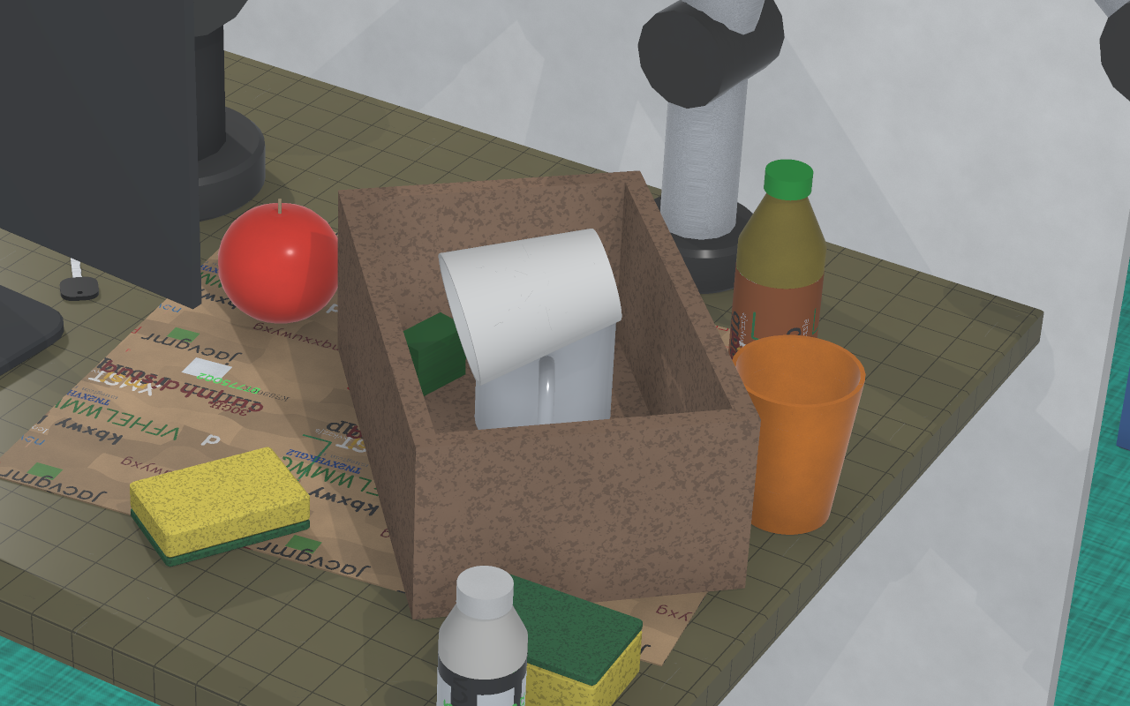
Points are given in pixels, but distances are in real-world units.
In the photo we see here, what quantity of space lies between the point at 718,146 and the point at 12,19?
50.6cm

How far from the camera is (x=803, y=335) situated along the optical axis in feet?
6.04

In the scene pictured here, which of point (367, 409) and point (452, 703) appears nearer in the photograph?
point (452, 703)

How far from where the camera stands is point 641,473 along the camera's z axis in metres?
1.66

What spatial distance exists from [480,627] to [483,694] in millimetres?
39

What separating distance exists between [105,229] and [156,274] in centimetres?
4.3

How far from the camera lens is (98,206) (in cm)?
173.3

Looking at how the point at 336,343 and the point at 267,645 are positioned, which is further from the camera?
the point at 336,343

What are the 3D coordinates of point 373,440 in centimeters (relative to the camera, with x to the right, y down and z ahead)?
(-11.8, 5.4, 178.6)

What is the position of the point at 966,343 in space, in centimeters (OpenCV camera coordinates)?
(27.3, -0.6, 196.9)

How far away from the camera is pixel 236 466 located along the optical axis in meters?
1.76

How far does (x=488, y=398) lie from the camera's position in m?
1.82

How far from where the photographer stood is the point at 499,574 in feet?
5.03

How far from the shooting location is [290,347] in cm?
192.6

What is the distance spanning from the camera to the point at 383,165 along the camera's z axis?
2148 millimetres

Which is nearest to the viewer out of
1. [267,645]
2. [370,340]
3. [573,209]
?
[267,645]

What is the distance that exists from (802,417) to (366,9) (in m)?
0.80
